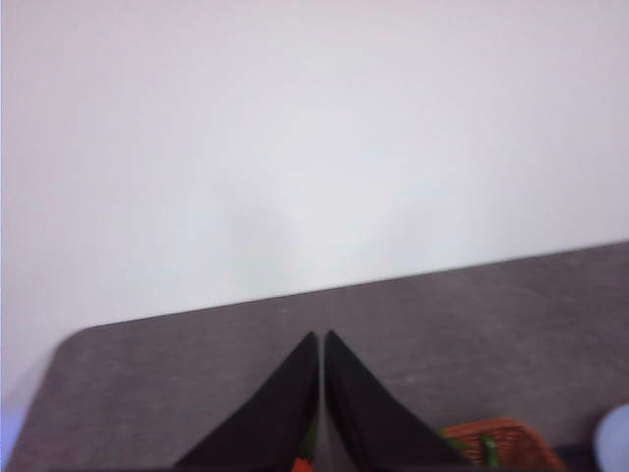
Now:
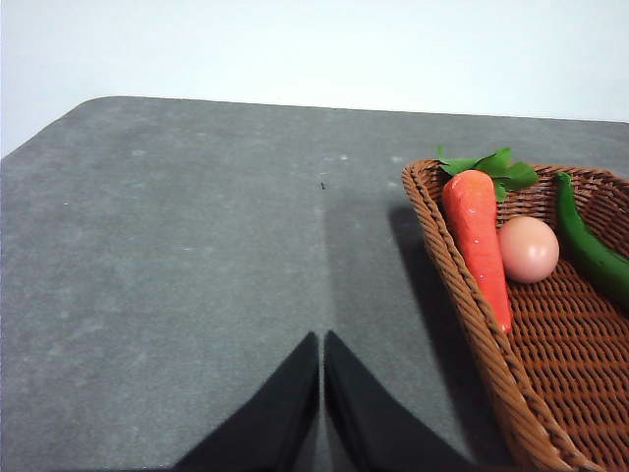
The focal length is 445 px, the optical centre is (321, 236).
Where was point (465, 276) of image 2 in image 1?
out of view
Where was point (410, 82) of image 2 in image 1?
[342, 266]
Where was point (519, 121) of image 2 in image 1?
[442, 278]
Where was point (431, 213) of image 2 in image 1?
out of view
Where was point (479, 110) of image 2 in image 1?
[406, 273]
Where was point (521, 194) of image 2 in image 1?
hidden
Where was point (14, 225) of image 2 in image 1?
out of view
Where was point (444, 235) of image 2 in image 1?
out of view
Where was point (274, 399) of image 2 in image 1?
on the gripper
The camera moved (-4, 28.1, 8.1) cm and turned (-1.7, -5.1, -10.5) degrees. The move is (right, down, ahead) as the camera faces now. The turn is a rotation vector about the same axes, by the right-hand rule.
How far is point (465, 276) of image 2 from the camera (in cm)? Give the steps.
In image 1: out of view, so can't triangulate
Estimated depth ≈ 25.0 cm
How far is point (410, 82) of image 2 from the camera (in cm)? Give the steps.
In image 1: (342, 266)
Lens distortion: small
With the camera's turn undone = (342, 266) rotated by (1.7, 5.1, 10.5) degrees = (377, 260)
Disparity in y = 260 - 82 = 178 px
Pixels from centre = 260 - 236 = 24 px
Depth = (focal length * move down - pixels from centre * move ahead) / disparity = (445 * 28.1 - 24 * 8.1) / 178 = (12504.5 - 194.4) / 178 = 12310.1 / 178 = 69.2 cm
